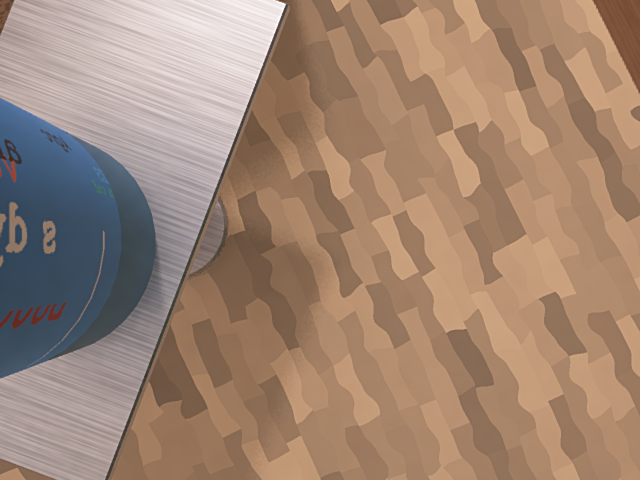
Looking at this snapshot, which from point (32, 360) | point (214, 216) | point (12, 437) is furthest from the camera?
point (214, 216)

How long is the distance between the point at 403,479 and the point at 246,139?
0.836 feet

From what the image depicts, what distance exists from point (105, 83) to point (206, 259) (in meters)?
0.170

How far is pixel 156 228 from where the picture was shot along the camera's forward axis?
229 mm

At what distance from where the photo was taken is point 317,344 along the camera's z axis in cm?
38.9

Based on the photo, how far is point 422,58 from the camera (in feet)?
1.301

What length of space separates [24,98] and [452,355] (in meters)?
0.295

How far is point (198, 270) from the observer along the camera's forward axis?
383 mm

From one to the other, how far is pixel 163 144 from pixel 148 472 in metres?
0.255

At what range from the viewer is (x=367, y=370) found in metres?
0.388

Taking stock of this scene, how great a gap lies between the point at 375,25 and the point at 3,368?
33.1 centimetres

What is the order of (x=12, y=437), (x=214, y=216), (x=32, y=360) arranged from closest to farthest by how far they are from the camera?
(x=32, y=360)
(x=12, y=437)
(x=214, y=216)

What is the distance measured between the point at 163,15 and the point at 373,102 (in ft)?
0.628

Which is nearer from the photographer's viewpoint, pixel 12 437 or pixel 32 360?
pixel 32 360

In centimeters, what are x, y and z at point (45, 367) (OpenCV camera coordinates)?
(-10.9, 5.1, 22.7)

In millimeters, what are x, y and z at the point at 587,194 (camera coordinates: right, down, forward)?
(184, -31, 393)

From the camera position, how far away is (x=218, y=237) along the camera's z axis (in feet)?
1.259

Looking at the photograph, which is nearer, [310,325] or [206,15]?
[206,15]

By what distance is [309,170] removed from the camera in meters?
0.393

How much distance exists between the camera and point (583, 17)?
0.398 meters

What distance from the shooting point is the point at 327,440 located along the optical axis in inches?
15.22

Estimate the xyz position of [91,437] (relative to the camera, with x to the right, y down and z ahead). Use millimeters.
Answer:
(-90, 78, 226)
